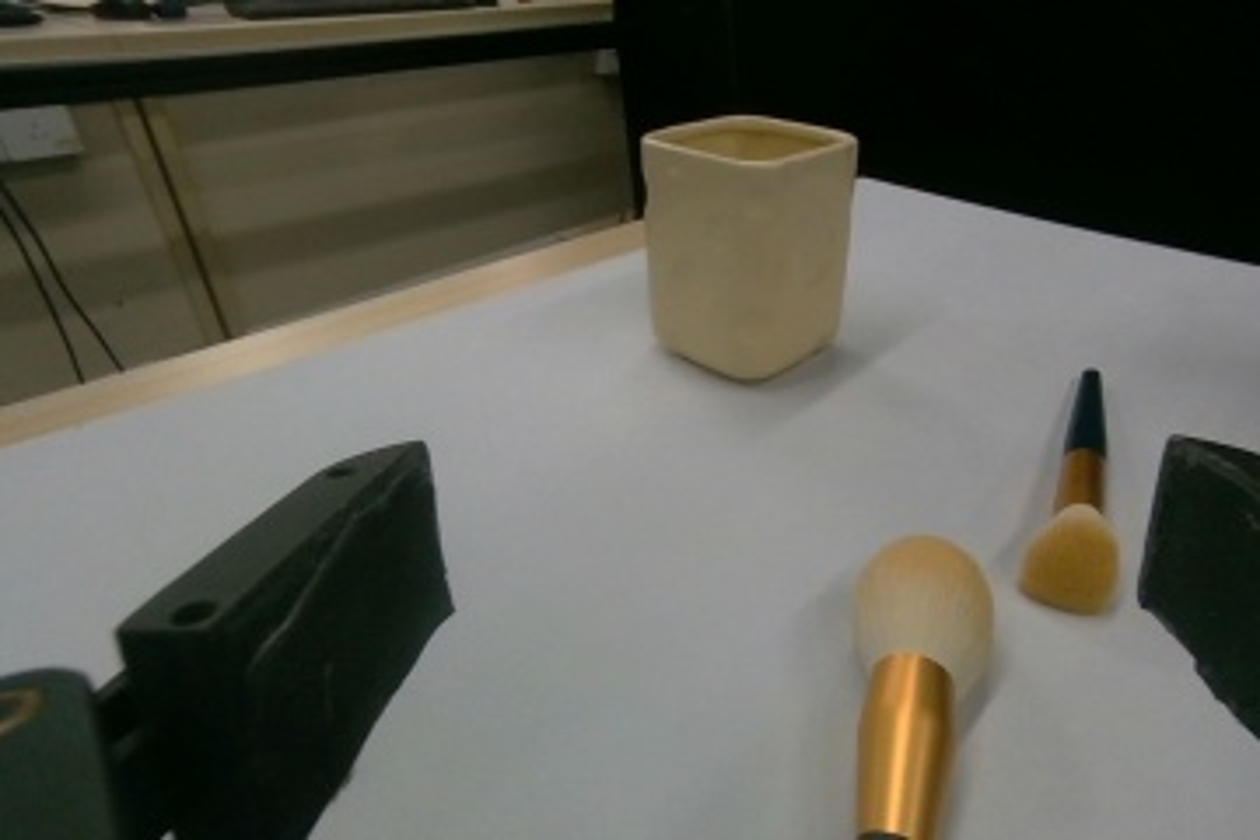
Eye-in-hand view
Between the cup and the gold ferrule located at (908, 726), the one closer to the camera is the gold ferrule.
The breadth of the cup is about 96 mm.
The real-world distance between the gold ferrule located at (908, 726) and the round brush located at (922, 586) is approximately 41 mm.
